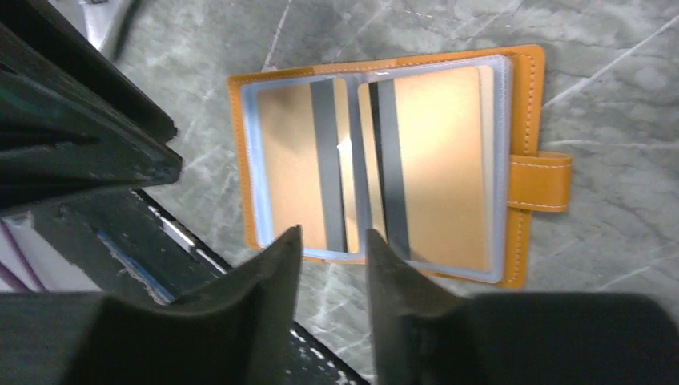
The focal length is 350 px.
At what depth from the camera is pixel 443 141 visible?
148mm

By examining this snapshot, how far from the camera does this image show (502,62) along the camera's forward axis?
0.439 ft

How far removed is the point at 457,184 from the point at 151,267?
0.25 meters

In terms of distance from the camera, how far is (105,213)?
0.29m

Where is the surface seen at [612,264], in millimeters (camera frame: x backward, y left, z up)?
(-142, -110, -30)

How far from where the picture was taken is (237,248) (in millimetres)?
234

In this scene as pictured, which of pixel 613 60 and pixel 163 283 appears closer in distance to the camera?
pixel 613 60

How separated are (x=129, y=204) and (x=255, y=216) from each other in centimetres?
13.4

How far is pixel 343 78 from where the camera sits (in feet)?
0.52

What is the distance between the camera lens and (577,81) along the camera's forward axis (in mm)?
132

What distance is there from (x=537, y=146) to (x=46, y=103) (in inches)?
6.65

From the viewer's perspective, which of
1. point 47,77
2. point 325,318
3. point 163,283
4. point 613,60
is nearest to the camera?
point 47,77

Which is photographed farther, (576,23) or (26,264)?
(26,264)

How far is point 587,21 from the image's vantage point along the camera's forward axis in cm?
12.7

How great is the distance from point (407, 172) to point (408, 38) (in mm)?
60

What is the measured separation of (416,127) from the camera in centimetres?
15.2

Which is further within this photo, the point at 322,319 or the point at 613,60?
the point at 322,319

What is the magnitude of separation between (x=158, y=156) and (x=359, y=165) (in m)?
0.09

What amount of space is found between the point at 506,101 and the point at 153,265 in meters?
0.28

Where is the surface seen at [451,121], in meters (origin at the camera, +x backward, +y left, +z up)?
(-0.145, -0.044, 0.029)

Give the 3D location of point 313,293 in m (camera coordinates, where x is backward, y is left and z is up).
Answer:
(-0.215, 0.020, -0.064)

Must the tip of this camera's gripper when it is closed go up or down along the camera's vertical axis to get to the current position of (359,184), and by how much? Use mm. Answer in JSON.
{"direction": "up", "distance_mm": 22}

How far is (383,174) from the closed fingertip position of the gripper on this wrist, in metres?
0.04

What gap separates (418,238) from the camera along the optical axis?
0.539ft

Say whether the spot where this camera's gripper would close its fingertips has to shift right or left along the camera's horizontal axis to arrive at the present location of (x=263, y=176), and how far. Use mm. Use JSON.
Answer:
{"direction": "left", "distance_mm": 41}

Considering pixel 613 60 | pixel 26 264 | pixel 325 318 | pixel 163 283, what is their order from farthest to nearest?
pixel 26 264
pixel 163 283
pixel 325 318
pixel 613 60

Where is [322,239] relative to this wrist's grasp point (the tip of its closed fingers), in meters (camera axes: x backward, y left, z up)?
(-0.035, 0.007, -0.007)
